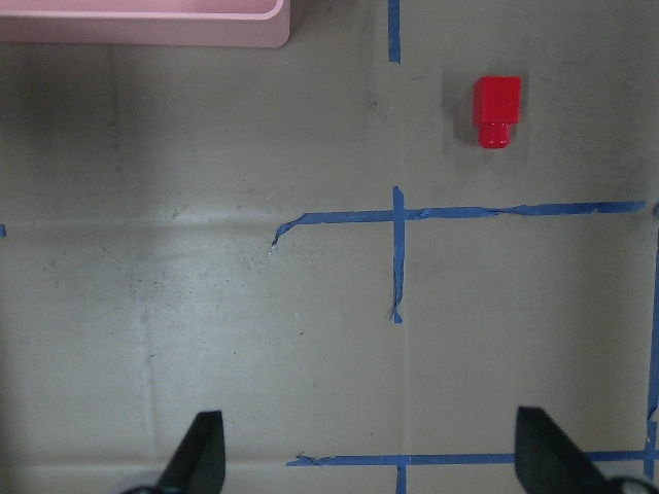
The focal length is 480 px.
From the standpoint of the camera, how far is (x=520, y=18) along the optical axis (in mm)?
413

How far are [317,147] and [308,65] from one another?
0.072 meters

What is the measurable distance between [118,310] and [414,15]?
38.5 centimetres

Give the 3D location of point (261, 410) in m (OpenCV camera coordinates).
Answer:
(-0.070, 0.161, 0.472)

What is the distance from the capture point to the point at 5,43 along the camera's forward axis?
1.414 feet

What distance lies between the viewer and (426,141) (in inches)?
16.95

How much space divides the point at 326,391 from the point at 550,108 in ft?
1.090

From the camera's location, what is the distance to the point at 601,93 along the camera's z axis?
1.374 ft

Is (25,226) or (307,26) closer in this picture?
(307,26)

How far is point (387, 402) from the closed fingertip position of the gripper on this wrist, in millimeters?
323

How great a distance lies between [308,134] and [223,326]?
0.199 m

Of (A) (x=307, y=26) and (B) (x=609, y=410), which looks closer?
(A) (x=307, y=26)

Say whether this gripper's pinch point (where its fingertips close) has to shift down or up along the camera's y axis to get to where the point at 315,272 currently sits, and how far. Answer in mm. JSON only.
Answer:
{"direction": "up", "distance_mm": 34}

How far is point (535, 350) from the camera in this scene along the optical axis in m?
0.453

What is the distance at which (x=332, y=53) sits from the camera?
0.423 metres

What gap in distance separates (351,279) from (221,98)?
0.203 metres

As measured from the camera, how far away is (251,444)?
1.566 ft

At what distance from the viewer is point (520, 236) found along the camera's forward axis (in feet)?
1.439

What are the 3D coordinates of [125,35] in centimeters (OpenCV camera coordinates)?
(-16.9, -17.4, 39.2)

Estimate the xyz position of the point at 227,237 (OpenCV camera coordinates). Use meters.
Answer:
(-0.098, -0.009, 0.449)

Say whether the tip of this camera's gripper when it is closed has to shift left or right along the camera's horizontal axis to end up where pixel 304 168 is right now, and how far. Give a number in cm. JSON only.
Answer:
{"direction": "left", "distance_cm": 3.7}

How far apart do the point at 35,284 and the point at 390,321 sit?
1.132 ft

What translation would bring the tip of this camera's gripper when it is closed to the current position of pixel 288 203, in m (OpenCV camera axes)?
(-0.051, -0.098, 0.283)

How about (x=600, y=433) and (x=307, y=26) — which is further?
(x=600, y=433)

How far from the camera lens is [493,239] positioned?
0.440m
